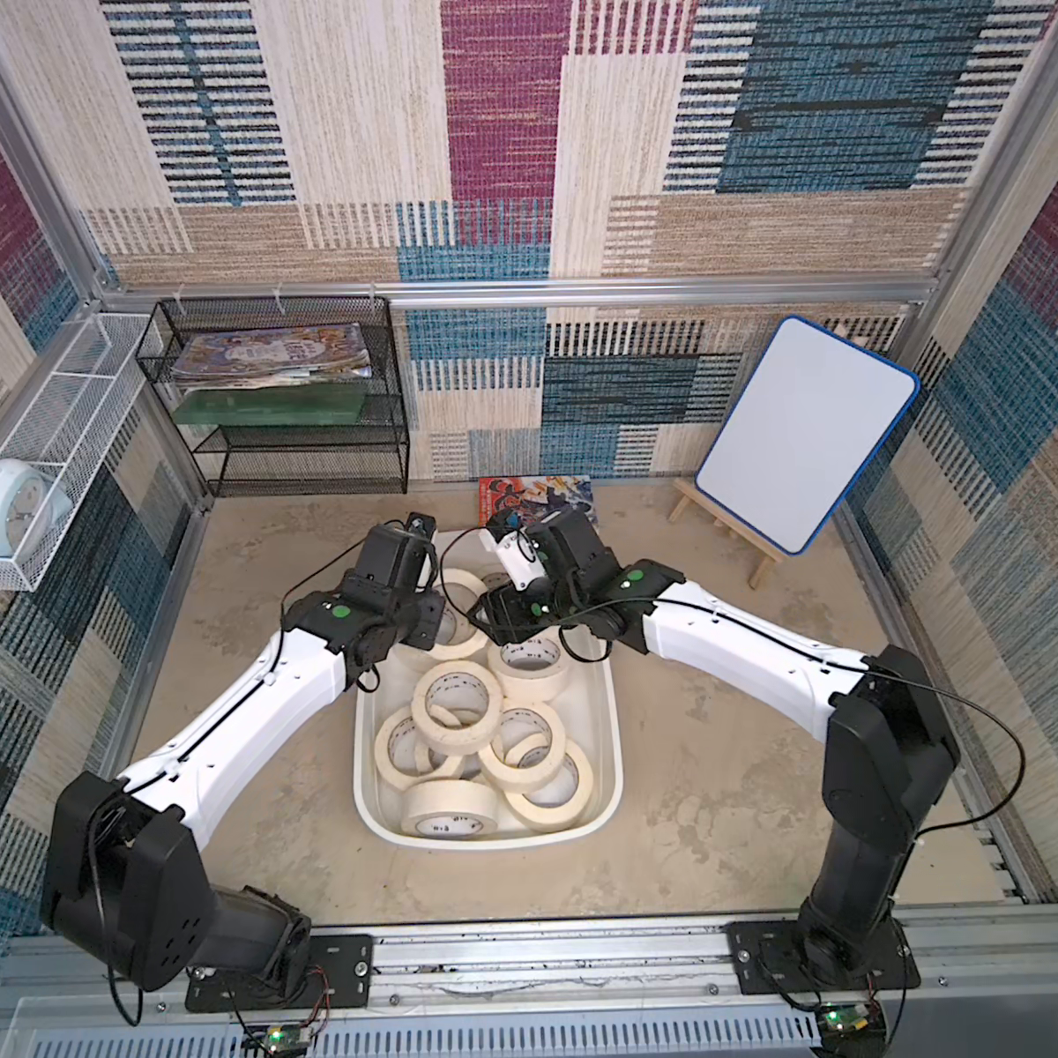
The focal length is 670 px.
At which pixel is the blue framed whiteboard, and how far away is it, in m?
(812, 406), 0.877 m
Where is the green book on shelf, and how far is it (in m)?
(314, 403), 1.029 m
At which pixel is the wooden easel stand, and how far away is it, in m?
(709, 509), 1.092 m
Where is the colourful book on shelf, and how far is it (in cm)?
(319, 352), 87.2 cm
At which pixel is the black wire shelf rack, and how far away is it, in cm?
(308, 389), 83.1 cm
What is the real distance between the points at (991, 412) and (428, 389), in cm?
81.4
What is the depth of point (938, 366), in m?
1.003
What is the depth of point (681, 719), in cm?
94.4
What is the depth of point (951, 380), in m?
0.974
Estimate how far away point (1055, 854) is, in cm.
81.1
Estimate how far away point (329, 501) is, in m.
1.217
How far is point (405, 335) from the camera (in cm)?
104.6
